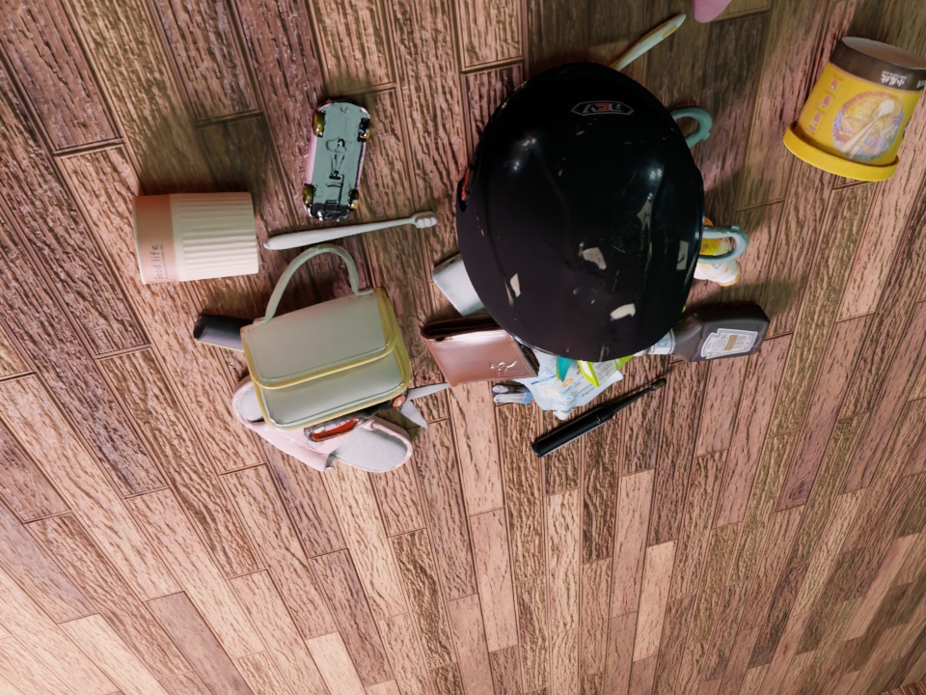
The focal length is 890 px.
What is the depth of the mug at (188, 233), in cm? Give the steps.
Opposite edges: (134, 238), (257, 238)
True span across the view ≈ 11.9 cm
Span in the image = 257 - 134 = 123 px
Distance from the camera = focal length * true span / span in the image = 890 * 11.9 / 123 = 86.1 cm
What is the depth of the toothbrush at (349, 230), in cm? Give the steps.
Opposite edges: (263, 244), (436, 218)
True span across the view ≈ 18.3 cm
Span in the image = sqrt((436 - 263)^2 + (244 - 218)^2) = 175 px
Distance from the camera = focal length * true span / span in the image = 890 * 18.3 / 175 = 93.1 cm
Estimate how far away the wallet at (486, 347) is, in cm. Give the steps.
Opposite edges: (421, 329), (537, 374)
True span across the view ≈ 14.8 cm
Span in the image = sqrt((537 - 421)^2 + (374 - 329)^2) = 124 px
Distance from the camera = focal length * true span / span in the image = 890 * 14.8 / 124 = 106.2 cm
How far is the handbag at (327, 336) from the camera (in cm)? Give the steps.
Opposite edges: (305, 250), (359, 411)
True span across the view ≈ 17.9 cm
Span in the image = sqrt((359 - 305)^2 + (411 - 250)^2) = 170 px
Distance from the camera = focal length * true span / span in the image = 890 * 17.9 / 170 = 93.7 cm
